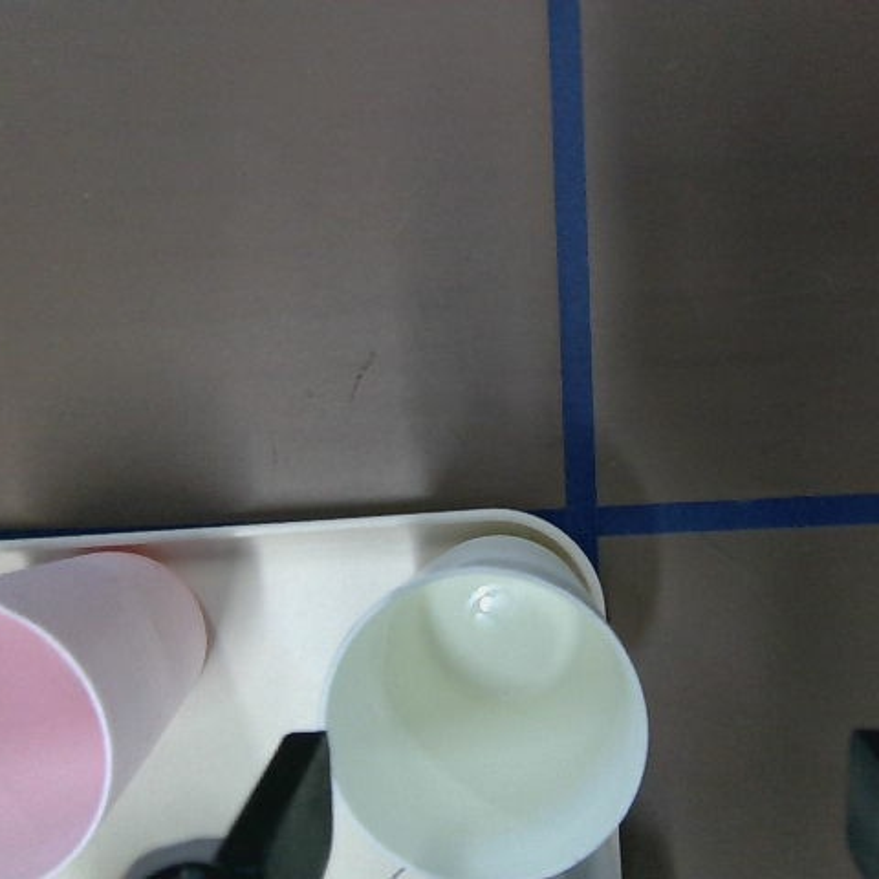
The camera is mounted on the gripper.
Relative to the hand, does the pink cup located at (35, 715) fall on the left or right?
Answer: Hmm, left.
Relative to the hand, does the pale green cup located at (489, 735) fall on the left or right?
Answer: Hmm, left.
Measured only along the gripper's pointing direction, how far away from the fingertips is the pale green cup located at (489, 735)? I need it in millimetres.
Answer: About 102 millimetres along the axis.
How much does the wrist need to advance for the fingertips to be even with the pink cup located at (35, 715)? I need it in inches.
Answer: 3.7 inches or so.
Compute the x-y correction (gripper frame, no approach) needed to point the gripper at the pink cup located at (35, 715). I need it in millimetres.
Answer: It's 164 millimetres to the left and 36 millimetres down in the gripper's frame.
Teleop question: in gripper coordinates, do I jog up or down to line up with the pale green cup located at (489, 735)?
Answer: Move down.
